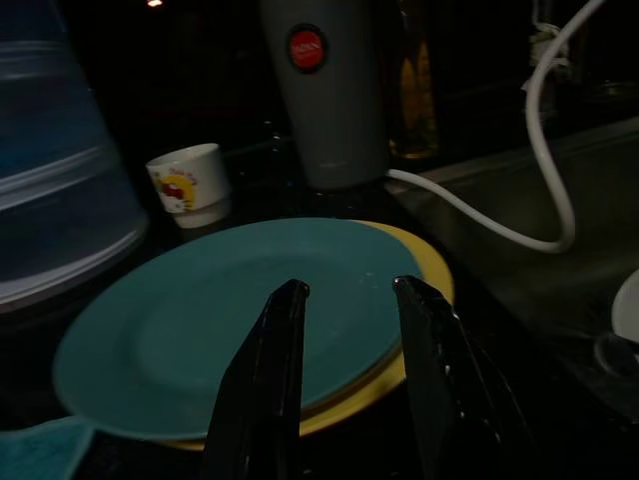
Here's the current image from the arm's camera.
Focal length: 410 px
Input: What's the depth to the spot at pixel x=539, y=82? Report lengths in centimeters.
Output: About 37.7 cm
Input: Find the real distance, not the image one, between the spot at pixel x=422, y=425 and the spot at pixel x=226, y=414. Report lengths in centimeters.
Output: About 3.8 cm
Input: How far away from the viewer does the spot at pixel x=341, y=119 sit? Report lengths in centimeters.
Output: About 43.5 cm
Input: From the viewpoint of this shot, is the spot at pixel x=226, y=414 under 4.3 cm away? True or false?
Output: False
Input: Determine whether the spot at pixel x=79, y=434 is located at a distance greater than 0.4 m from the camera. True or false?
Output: False
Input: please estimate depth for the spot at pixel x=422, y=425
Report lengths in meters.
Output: About 0.079 m
